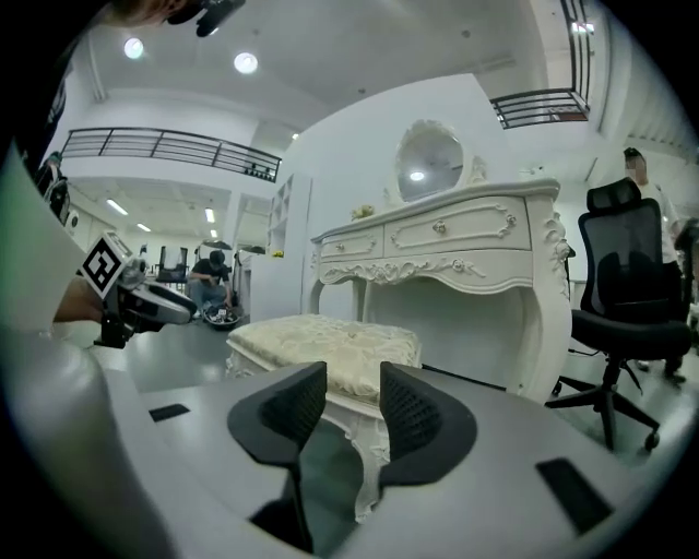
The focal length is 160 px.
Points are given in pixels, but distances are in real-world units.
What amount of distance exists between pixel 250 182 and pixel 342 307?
12.153 ft

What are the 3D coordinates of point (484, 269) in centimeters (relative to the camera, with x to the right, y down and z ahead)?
(27.7, -2.6, 29.5)

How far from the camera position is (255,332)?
27.9cm

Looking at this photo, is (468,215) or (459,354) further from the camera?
(459,354)

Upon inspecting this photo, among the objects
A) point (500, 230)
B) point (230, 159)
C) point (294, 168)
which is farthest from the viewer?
point (230, 159)

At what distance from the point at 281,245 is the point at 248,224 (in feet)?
10.618

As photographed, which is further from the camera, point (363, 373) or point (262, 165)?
point (262, 165)

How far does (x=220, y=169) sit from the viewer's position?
8.597ft

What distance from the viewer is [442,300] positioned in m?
0.767

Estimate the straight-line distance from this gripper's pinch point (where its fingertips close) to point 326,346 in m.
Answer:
0.147

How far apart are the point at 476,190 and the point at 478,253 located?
0.149 meters

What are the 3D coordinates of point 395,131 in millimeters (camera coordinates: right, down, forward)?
(328, -1143, 980)

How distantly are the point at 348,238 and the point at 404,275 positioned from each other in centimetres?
30.1

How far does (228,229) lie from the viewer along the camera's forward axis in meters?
2.902

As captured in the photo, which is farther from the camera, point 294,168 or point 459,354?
point 294,168

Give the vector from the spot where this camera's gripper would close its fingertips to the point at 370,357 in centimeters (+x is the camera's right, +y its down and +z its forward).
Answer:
(3.1, 5.0, 10.6)

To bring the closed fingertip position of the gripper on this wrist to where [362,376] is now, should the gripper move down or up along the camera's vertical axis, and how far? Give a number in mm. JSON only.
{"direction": "down", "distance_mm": 55}

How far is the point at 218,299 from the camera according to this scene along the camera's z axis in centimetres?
176.4

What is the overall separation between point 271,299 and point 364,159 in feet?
5.627

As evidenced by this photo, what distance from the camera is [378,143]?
111.0 cm

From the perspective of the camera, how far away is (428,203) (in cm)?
39.7

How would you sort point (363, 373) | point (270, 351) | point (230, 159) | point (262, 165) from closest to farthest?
point (363, 373) < point (270, 351) < point (230, 159) < point (262, 165)

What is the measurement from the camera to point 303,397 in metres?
0.079

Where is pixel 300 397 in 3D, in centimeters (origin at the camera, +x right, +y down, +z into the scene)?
(-2.8, 6.4, 7.7)

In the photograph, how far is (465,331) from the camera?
0.674 m

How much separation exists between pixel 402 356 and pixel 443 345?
69.0 cm

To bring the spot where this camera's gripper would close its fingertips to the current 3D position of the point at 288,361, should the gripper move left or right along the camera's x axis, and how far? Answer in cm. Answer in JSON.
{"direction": "left", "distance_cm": 8.1}
